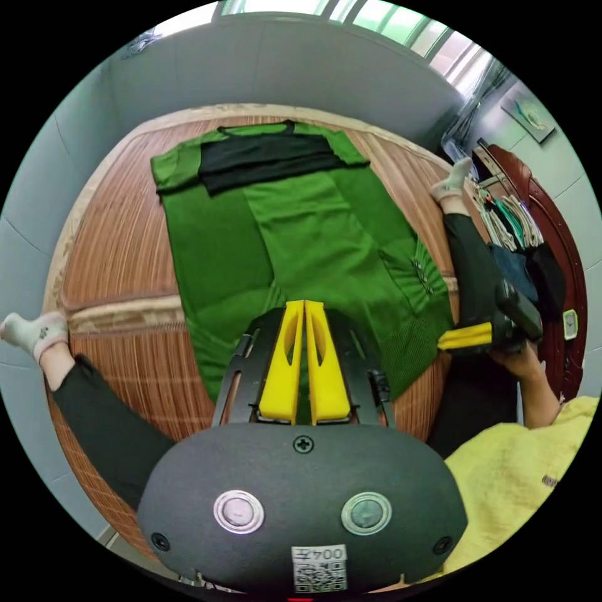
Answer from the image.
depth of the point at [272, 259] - 274 millimetres.
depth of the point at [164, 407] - 197 millimetres.
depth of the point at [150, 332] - 214 millimetres.
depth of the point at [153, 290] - 227 millimetres.
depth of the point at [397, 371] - 279 millimetres.
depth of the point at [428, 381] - 303 millimetres.
